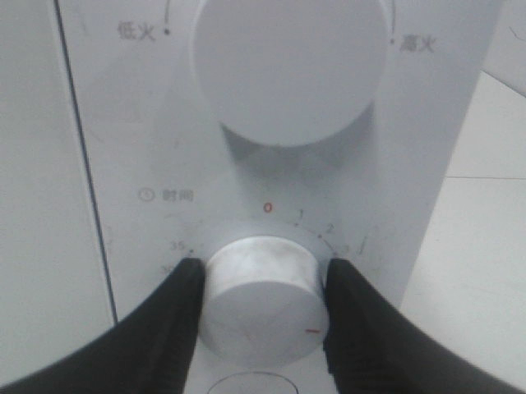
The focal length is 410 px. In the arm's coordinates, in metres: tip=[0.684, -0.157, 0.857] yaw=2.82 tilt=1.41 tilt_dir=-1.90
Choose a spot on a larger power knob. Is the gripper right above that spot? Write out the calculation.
Larger power knob: pixel (288, 62)
Going straight down, the gripper lands at: (264, 288)
Gap right in the image ~ 0.000 m
Gap up in the image ~ -0.015 m (measured in the arm's xy plane; from this camera angle, the point appears above the landing spot)
Image right, in the arm's axes = (cos(yaw), sin(yaw)) = (cos(2.82), sin(2.82)) = (-0.949, 0.316)
Image up, in the arm's axes = (-sin(yaw), cos(yaw)) = (-0.316, -0.949)
Move = gap right * image right + gap up * image up = 0.000 * (-0.949, 0.316) + (-0.015) * (-0.316, -0.949) = (0.005, 0.014) m
New position = tip + move = (0.684, -0.157) + (0.005, 0.014) = (0.689, -0.143) m
Length of the move = sqrt(0.005**2 + 0.014**2) = 0.015 m
Lined up (within 0.02 m)? 0.015 < 0.02, so yes
